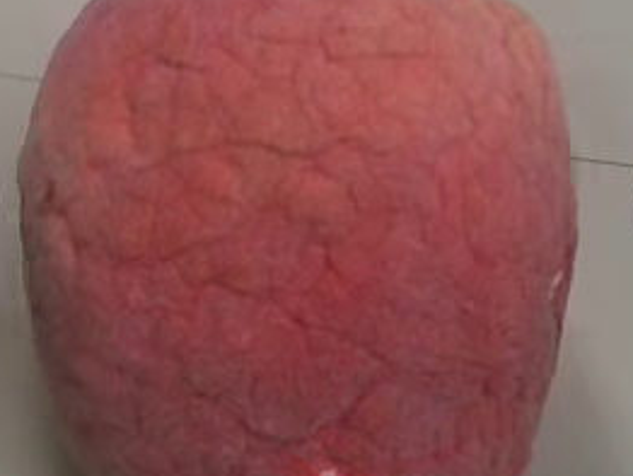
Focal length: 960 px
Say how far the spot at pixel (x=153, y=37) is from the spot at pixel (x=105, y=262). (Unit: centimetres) 2.1 cm.
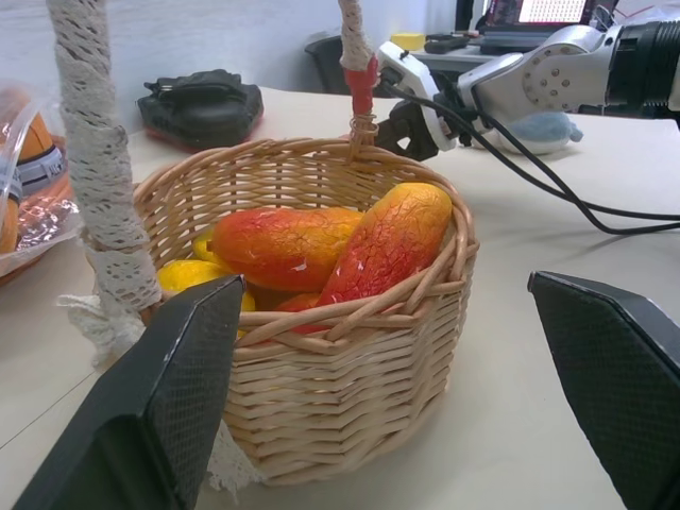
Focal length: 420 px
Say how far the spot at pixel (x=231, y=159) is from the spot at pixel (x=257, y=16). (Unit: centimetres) 68.5 cm.
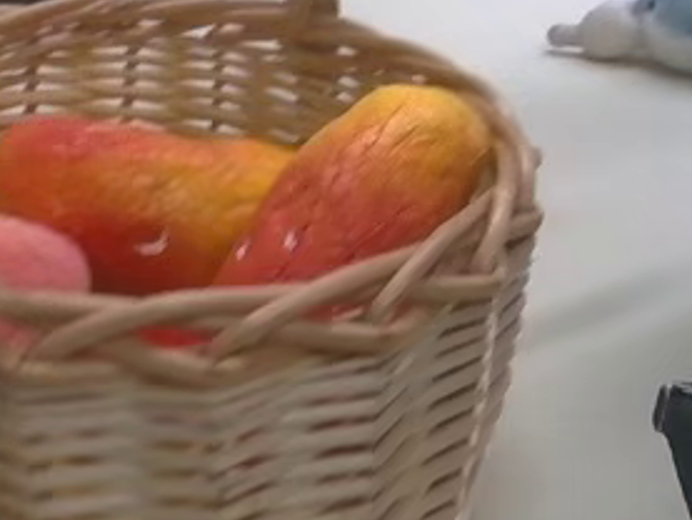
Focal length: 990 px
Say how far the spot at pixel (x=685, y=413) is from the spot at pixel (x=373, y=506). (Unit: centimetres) 10.3 cm.
